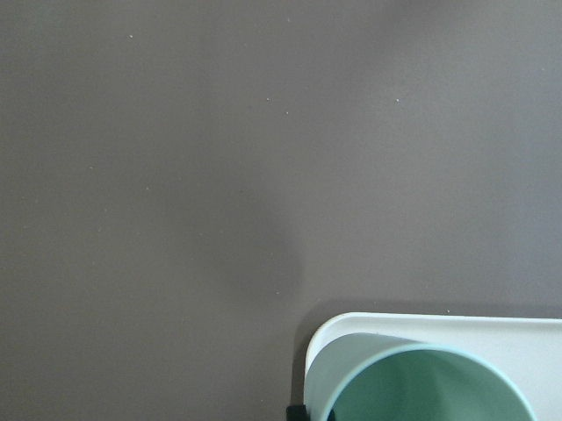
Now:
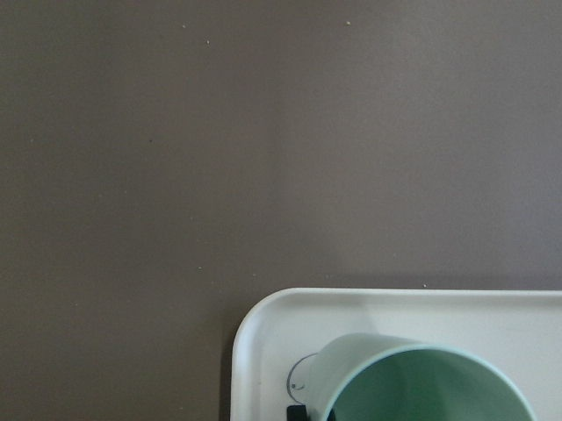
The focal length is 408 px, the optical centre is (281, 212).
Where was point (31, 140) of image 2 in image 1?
[147, 188]
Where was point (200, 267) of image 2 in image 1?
[278, 294]
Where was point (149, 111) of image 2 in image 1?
[240, 168]
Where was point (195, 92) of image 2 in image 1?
[276, 153]
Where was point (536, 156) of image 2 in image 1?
[537, 213]
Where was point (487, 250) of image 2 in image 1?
[497, 286]
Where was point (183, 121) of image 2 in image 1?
[266, 177]
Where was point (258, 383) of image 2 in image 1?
hidden
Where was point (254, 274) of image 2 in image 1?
[319, 300]
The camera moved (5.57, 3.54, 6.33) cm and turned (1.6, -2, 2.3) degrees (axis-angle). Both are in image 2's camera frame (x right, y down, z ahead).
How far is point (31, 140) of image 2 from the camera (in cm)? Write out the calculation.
Same point in image 1: (147, 188)
Lens distortion: small
Without the rotation = (147, 188) rotated by (-1.6, 2, -2.3) degrees = (162, 205)
Shift in x = 162 - 31 = 131 px
Pixels from centre = 162 - 281 = -119 px
Depth = (focal length * move right - pixels from centre * move ahead) / shift = (408 * 5.57 - (-119) * 6.33) / 131 = (2272.56 - (-753.27)) / 131 = 3025.83 / 131 = 23.1 cm
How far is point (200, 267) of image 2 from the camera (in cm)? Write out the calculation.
Same point in image 1: (278, 294)
Lens distortion: small
Without the rotation = (278, 294) rotated by (-1.6, 2, -2.3) degrees = (296, 306)
Shift in x = 296 - 200 = 96 px
Pixels from centre = 296 - 281 = 15 px
Depth = (focal length * move right - pixels from centre * move ahead) / shift = (408 * 5.57 - 15 * 6.33) / 96 = (2272.56 - 94.95) / 96 = 2177.61 / 96 = 22.7 cm
